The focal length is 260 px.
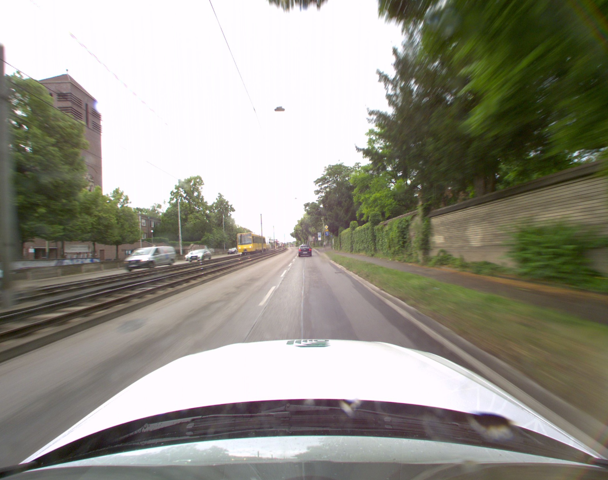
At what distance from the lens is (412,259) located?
47.0 feet

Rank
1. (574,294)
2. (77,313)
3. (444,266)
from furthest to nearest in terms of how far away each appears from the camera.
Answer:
(444,266) > (77,313) > (574,294)

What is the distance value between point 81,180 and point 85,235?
16.1m

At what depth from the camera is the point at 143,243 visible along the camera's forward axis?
49.9 m

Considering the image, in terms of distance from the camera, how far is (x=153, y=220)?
62.7 m

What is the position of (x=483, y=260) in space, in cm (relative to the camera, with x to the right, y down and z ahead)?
(623, 71, 902)

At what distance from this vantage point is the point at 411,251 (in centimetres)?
1469

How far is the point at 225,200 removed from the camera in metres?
75.7

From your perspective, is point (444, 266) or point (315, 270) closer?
point (444, 266)

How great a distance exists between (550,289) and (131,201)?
50.6 meters

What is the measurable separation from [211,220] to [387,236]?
57.1 meters

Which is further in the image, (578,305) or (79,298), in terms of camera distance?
(79,298)

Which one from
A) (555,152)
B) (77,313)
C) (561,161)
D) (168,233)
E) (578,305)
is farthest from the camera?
(168,233)

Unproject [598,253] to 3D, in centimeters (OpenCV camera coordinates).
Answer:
(639, 29, 564)

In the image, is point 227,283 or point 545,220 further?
point 227,283

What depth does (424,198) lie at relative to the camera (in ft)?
43.7

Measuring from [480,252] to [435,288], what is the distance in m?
3.94

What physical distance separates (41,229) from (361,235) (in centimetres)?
3369

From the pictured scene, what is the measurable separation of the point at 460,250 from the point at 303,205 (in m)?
42.8

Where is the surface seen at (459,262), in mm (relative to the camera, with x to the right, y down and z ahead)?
(6047, 846, 10117)

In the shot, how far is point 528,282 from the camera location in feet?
22.7

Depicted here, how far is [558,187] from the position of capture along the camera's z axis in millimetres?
6461

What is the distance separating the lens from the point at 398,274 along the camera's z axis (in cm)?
944
